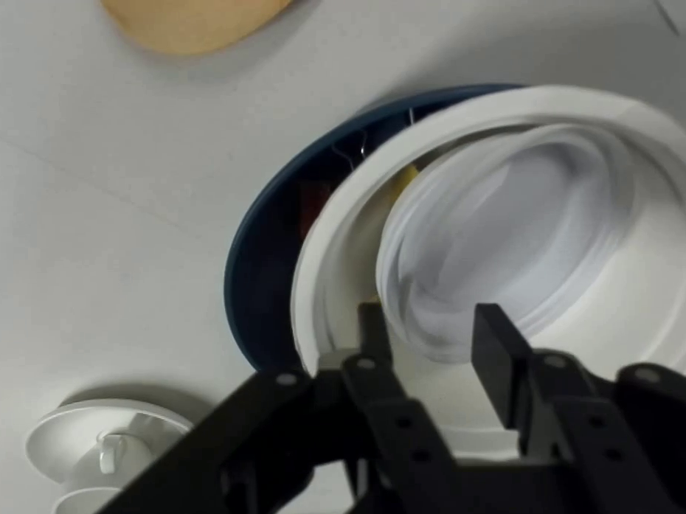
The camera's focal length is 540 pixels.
The white lid measures 9.7 cm across.
In this image, the depth of the white bowl is roughly 20.9 cm.
The range from the camera to the white lid is 20.6 cm.
